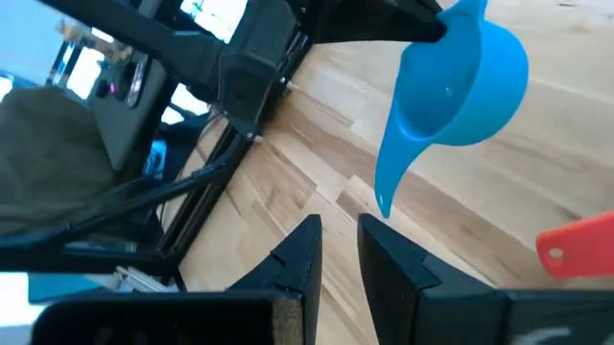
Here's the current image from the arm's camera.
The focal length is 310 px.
Judging by eye, the surface at x=418, y=135 is 0.182 meters from the camera.
The distance from the camera to the surface at x=297, y=283 is 0.061 meters.
Relative to the camera, the surface at x=13, y=130 is deeper than the surface at x=492, y=73 by 0.843 meters.
In camera coordinates, the surface at x=54, y=212 has a depth of 1.043 meters.
The surface at x=157, y=264 sits 0.585 meters from the camera.
The surface at x=78, y=154 appears at a camera distance of 1.090 meters.
